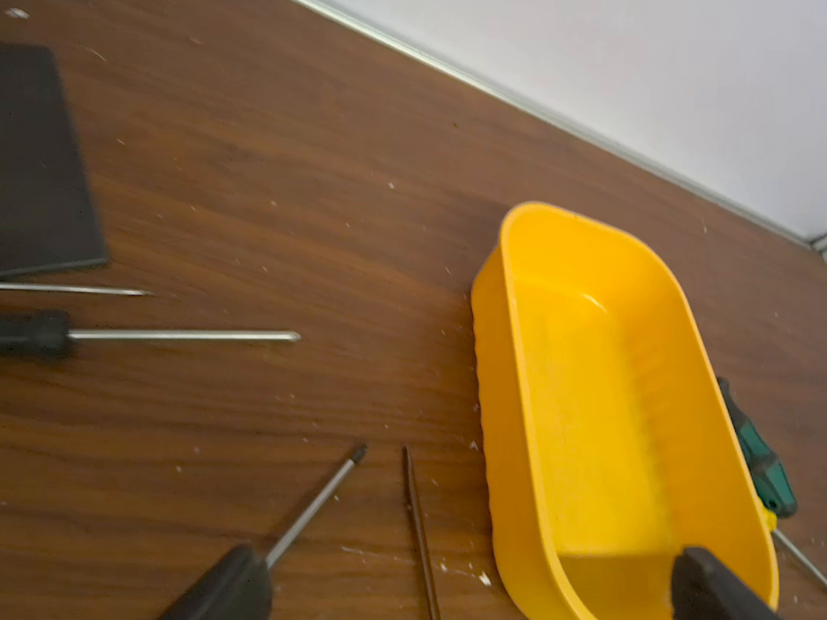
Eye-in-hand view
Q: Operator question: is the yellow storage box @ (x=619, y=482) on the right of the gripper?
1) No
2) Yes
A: 2)
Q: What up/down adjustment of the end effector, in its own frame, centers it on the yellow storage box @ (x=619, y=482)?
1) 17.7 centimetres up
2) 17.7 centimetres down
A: 2)
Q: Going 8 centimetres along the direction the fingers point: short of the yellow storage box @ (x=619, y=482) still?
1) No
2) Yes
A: 2)
